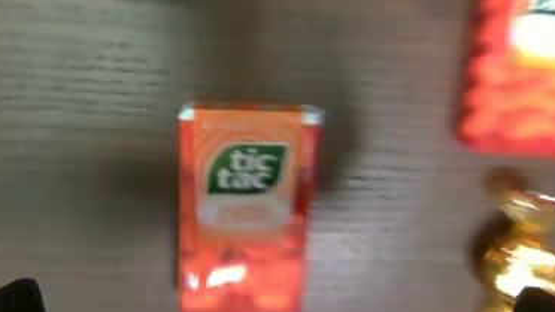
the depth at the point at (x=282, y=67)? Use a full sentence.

The distance from the camera to the point at (x=282, y=67) is 0.147 m.

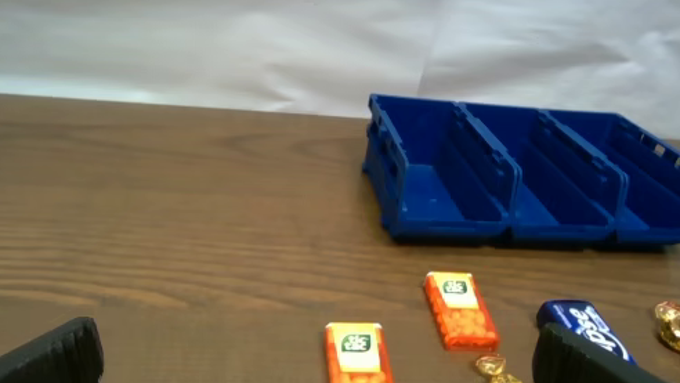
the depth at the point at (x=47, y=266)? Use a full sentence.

The distance from the camera to the point at (x=47, y=266) is 0.325 m.

